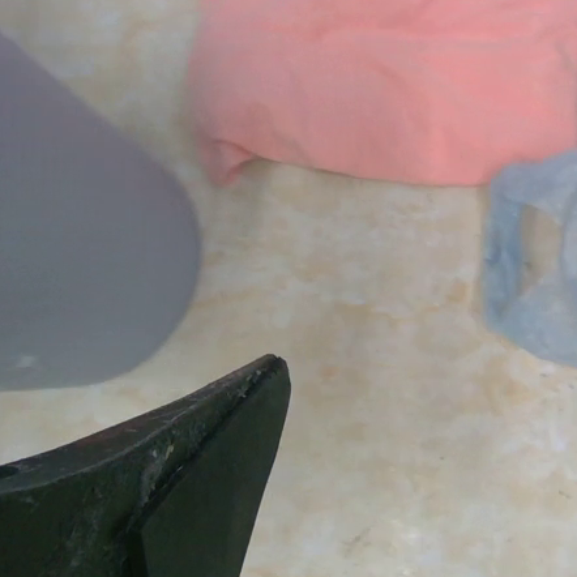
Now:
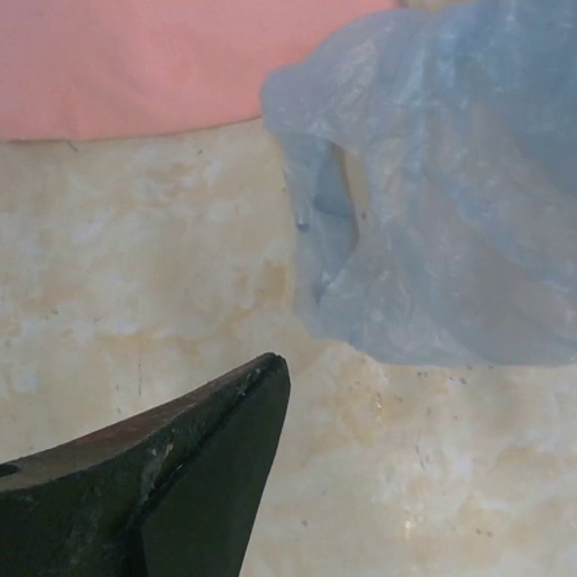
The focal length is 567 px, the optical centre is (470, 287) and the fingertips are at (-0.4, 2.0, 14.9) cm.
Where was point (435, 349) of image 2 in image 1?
[573, 354]
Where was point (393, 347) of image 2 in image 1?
[544, 346]
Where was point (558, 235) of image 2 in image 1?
out of view
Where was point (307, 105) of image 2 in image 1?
[536, 189]
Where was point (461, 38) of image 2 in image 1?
out of view
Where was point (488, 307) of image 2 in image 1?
out of view
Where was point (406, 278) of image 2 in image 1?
[570, 303]
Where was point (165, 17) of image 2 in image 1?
[433, 116]
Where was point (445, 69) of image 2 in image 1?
out of view
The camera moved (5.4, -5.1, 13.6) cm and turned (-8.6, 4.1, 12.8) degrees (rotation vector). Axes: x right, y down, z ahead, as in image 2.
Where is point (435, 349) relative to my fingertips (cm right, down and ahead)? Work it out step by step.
Same point in image 1: (573, 354)
Lens distortion: small
Corrected for the turn = (573, 354) rotated by (8.6, -4.1, -12.8) degrees = (534, 249)
Disparity in y = 249 − 349 = -100 px
Pixels from centre = 249 − 287 = -38 px
Depth = (focal length × move down − pixels from centre × move ahead) / disparity = (567 × (-5.1) − (-38) × 13.6) / (-100) = (-2891.7 − (-516.8)) / (-100) = -2374.9 / (-100) = 23.7 cm
Right of the camera = (x − centre x) × depth / focal length = (435 − 470) × 23.7 / 567 = -1.5 cm
Down from the camera = (y − centre y) × depth / focal length = (349 − 287) × 23.7 / 567 = 2.6 cm
Offset = (right, down, depth) − fingertips = (-1.5, 2.6, 23.7) − (-0.4, 2.0, 14.9) = (-1.1, 0.6, 8.8) cm
Between the fingers? no
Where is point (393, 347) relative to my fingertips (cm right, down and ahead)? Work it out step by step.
Same point in image 1: (544, 346)
Lens distortion: small
Corrected for the turn = (544, 346) rotated by (8.6, -4.1, -12.8) degrees = (505, 248)
Disparity in x = 505 − 393 = 112 px
Pixels from centre = 505 − 470 = 35 px
Depth = (focal length × move right − pixels from centre × move ahead) / disparity = (567 × 5.4 − 35 × 13.6) / 112 = (3061.8 − 476) / 112 = 2585.8 / 112 = 23.1 cm
Right of the camera = (x − centre x) × depth / focal length = (393 − 470) × 23.1 / 567 = -3.1 cm
Down from the camera = (y − centre y) × depth / focal length = (347 − 287) × 23.1 / 567 = 2.4 cm
Offset = (right, down, depth) − fingertips = (-3.1, 2.4, 23.1) − (-0.4, 2.0, 14.9) = (-2.7, 0.4, 8.2) cm
Between the fingers? no
